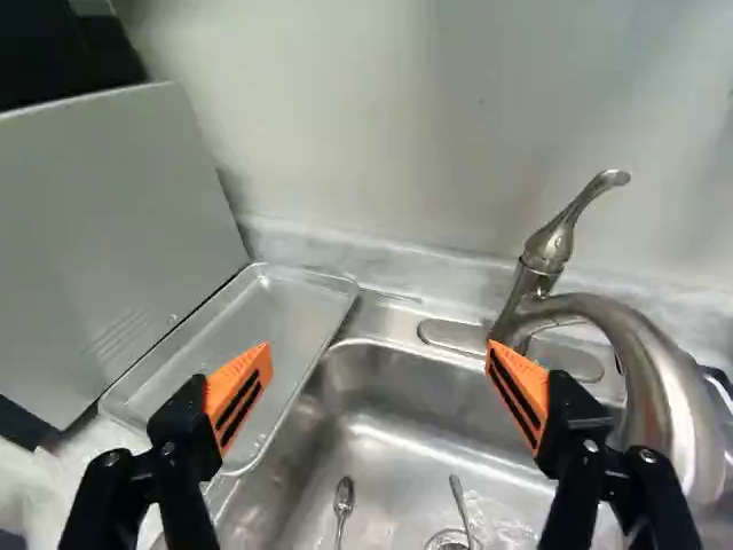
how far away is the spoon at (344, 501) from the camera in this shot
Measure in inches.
Maybe 17 inches.

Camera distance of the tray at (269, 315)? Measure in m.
It's 0.48 metres away.

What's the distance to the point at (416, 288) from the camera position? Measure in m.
The camera is 0.50 metres from the point at (416, 288).

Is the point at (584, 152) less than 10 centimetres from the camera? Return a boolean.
false

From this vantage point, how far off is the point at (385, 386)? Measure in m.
That's 0.47 metres.

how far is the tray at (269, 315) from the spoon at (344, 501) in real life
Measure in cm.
Looks like 33 centimetres.

